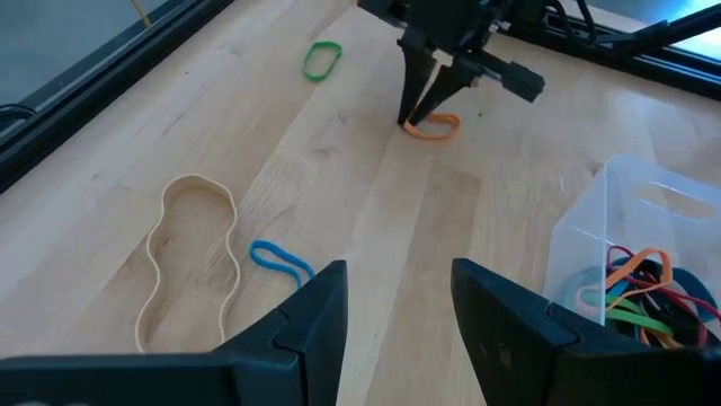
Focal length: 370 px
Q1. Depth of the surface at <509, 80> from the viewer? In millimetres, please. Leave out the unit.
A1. 300

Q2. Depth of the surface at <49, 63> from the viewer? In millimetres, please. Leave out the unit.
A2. 1591

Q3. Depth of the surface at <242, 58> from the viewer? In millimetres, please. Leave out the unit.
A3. 401

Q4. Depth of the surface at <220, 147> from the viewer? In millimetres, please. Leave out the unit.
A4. 326

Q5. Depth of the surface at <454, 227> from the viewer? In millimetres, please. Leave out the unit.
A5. 312

